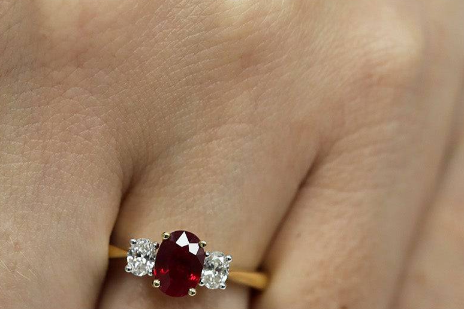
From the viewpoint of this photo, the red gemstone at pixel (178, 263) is 16.4 centimeters away.
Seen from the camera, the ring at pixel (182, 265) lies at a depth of 16.4 centimeters.
